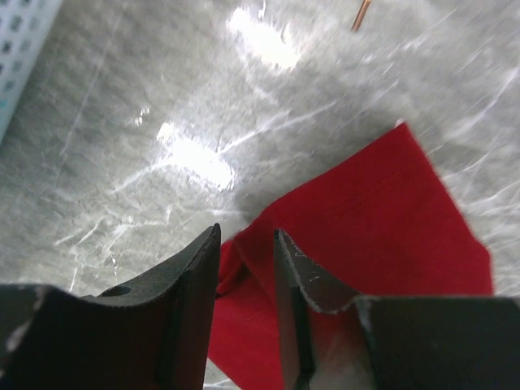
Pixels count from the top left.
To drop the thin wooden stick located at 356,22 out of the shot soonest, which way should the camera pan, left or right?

left

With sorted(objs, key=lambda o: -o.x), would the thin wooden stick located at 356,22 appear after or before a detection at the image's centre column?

before

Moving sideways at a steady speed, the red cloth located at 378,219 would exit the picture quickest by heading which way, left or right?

right

